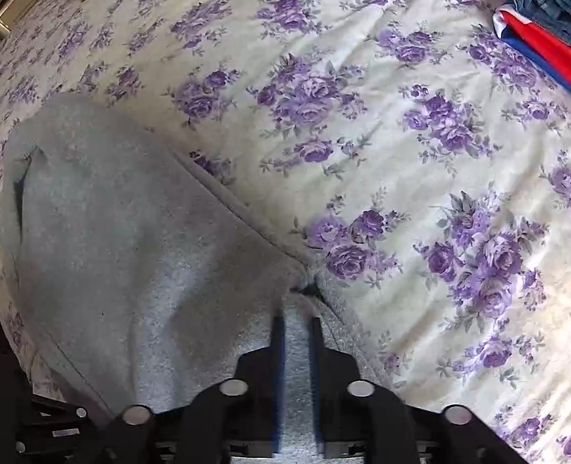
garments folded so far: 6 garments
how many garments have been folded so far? 6 garments have been folded so far.
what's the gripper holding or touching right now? its fingers are at the grey cloth, but it's not clear whether they've gripped it.
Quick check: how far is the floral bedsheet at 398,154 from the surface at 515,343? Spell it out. one hundred thirty millimetres
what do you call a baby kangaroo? a joey
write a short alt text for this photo a robot gripper reaches over a grey piece of fabric lying on a white sheet with purple flowers.
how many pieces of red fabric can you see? just one
